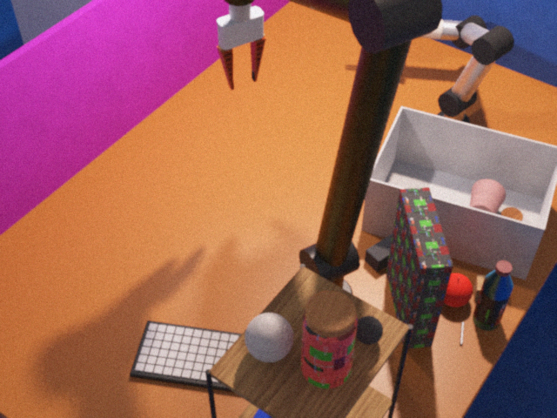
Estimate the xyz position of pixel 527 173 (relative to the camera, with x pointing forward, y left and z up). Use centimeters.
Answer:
(185.3, -58.7, 8.3)

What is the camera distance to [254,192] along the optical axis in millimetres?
1910

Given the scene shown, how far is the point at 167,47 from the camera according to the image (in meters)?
2.04

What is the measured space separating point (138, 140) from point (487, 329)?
98.7cm

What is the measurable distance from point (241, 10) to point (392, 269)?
0.62m

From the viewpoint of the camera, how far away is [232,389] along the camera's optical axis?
3.494 ft

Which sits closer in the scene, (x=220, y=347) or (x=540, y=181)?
(x=220, y=347)

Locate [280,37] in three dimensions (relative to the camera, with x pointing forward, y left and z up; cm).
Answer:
(233.4, -0.6, 50.7)

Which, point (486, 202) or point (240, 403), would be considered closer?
point (240, 403)

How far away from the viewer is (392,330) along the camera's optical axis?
1123 millimetres

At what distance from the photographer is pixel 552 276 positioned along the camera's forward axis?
8.240ft

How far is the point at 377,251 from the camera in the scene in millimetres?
1736

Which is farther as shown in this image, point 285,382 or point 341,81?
point 341,81

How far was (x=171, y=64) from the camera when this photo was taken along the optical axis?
6.832 feet

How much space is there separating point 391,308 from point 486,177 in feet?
1.49

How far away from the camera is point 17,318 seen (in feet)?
5.46

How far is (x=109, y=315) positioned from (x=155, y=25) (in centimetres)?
74.2
